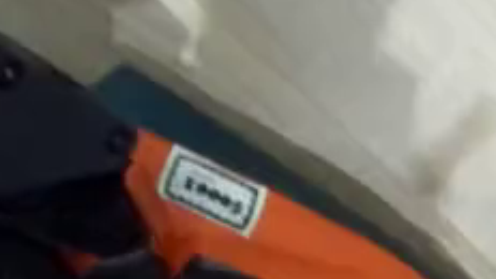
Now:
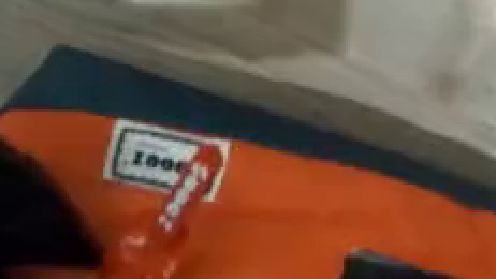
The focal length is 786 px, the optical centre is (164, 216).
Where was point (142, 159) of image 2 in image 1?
[193, 186]
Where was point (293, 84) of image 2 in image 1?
[308, 151]
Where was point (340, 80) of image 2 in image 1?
[348, 158]
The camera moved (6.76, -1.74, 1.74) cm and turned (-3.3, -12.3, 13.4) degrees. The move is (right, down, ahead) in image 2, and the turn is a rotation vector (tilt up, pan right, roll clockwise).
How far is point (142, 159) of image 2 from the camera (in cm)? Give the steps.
In image 1: (193, 186)
Lens distortion: small
Corrected for the turn = (193, 186) rotated by (3.3, 12.3, -13.4) degrees = (351, 113)
Disparity in x = 351 - 142 = 209 px
Pixels from centre = 351 - 164 = 187 px
Depth = (focal length * move right - pixels from centre * move ahead) / disparity = (786 * 6.76 - 187 * 1.74) / 209 = (5313.36 - 325.38) / 209 = 4987.98 / 209 = 23.9 cm
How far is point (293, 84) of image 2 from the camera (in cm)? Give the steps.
In image 1: (308, 151)
Lens distortion: small
Corrected for the turn = (308, 151) rotated by (3.3, 12.3, -13.4) degrees = (466, 45)
Disparity in x = 466 - 293 = 173 px
Pixels from centre = 466 - 164 = 302 px
Depth = (focal length * move right - pixels from centre * move ahead) / disparity = (786 * 6.76 - 302 * 1.74) / 173 = (5313.36 - 525.48) / 173 = 4787.88 / 173 = 27.7 cm
